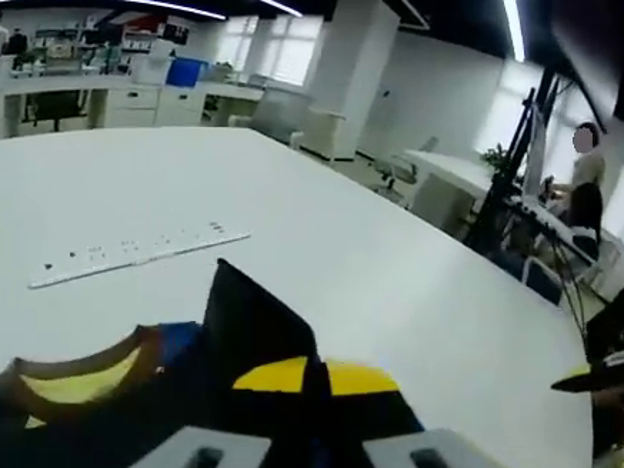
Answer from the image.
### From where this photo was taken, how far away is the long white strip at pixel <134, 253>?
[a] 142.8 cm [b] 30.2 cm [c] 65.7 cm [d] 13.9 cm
b

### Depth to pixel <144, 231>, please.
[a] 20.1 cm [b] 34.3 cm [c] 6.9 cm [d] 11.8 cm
b

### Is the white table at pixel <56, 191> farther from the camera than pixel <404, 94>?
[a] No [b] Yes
a

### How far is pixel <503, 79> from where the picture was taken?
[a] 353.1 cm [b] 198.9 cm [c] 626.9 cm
a

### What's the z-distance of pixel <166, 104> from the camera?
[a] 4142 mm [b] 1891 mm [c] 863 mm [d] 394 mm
b

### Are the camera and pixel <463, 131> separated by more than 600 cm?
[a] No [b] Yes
a

